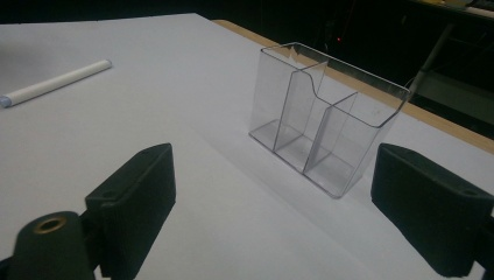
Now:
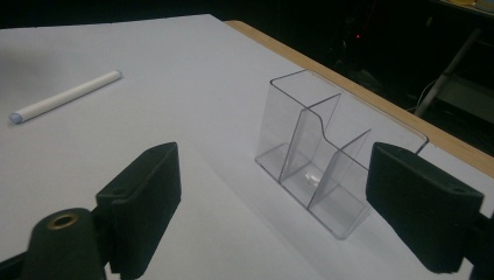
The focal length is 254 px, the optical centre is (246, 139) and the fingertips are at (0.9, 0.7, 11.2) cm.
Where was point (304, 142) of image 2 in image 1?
[295, 114]
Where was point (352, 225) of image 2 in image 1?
[346, 186]
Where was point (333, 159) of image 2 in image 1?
[325, 114]
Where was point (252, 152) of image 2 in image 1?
[245, 127]
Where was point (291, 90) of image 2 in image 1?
[282, 56]
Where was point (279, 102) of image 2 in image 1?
[270, 67]
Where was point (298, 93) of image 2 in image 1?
[290, 58]
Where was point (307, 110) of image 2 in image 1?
[298, 71]
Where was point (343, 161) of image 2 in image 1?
[336, 116]
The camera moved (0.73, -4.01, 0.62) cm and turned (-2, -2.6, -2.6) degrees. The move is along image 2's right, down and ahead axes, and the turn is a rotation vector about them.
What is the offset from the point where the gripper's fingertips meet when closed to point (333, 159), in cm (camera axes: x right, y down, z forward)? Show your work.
Same point in image 1: (325, 114)
Lens distortion: small
With the camera's turn undone = (325, 114) rotated by (2, 2.6, 2.6) degrees = (339, 109)
Parallax in y = 109 - 159 = -50 px
Pixels from centre = 109 - 139 = -30 px
Depth = (focal length × move down - pixels from centre × move ahead) / parallax = (254 × (-4.01) - (-30) × 0.62) / (-50) = (-1018.54 - (-18.6)) / (-50) = -999.94 / (-50) = 20.0 cm
Right of the camera = (x - centre x) × depth / focal length = (333 - 246) × 20.0 / 254 = 6.9 cm
Down from the camera = (y - centre y) × depth / focal length = (159 - 139) × 20.0 / 254 = 1.6 cm
From the fingertips = (right, down, depth) - fingertips = (6.9, 1.6, 20.0) - (0.9, 0.7, 11.2) = (6.0, 0.9, 8.8) cm
Between the fingers? no
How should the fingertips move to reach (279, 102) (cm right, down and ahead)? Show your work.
Same point in image 1: (270, 67)
Lens distortion: small
With the camera's turn undone = (270, 67) rotated by (2, 2.6, 2.6) degrees = (286, 58)
Parallax in y = 58 - 102 = -44 px
Pixels from centre = 58 - 139 = -81 px
Depth = (focal length × move down - pixels from centre × move ahead) / parallax = (254 × (-4.01) - (-81) × 0.62) / (-44) = (-1018.54 - (-50.22)) / (-44) = -968.32 / (-44) = 22.0 cm
Right of the camera = (x - centre x) × depth / focal length = (279 - 246) × 22.0 / 254 = 2.9 cm
Down from the camera = (y - centre y) × depth / focal length = (102 - 139) × 22.0 / 254 = -3.2 cm
From the fingertips = (right, down, depth) - fingertips = (2.9, -3.2, 22.0) - (0.9, 0.7, 11.2) = (2.0, -3.9, 10.8) cm
Between the fingers? no
